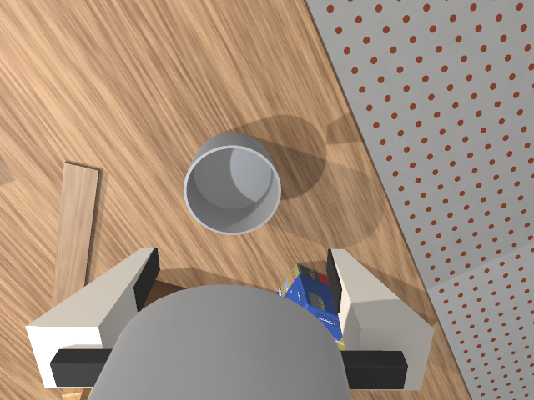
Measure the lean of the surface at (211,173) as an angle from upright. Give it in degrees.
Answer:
90
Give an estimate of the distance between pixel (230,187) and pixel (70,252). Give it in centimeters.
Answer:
12
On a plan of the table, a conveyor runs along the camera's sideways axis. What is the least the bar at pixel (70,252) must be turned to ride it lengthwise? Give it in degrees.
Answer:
74
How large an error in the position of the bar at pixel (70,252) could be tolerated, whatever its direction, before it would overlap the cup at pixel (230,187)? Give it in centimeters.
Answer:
6
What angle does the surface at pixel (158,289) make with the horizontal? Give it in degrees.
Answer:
90
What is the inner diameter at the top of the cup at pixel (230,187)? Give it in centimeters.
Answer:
5
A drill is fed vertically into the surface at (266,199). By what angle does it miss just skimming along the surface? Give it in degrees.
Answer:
4
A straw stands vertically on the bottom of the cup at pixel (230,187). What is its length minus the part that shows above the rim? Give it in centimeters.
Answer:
3
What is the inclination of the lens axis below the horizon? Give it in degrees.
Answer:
66
